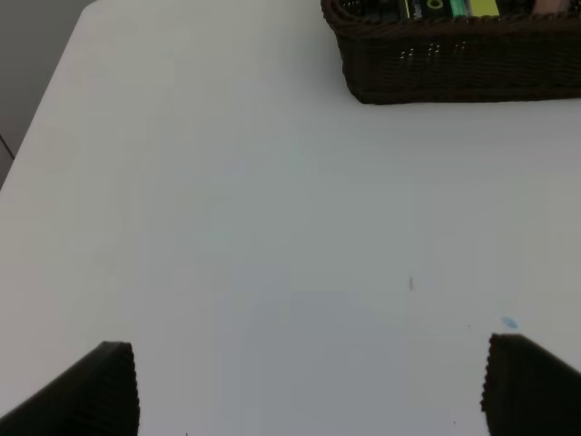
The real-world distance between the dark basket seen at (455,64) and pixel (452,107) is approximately 2.3 inches.
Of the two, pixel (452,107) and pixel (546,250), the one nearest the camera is pixel (546,250).
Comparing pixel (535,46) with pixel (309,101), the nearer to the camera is pixel (535,46).
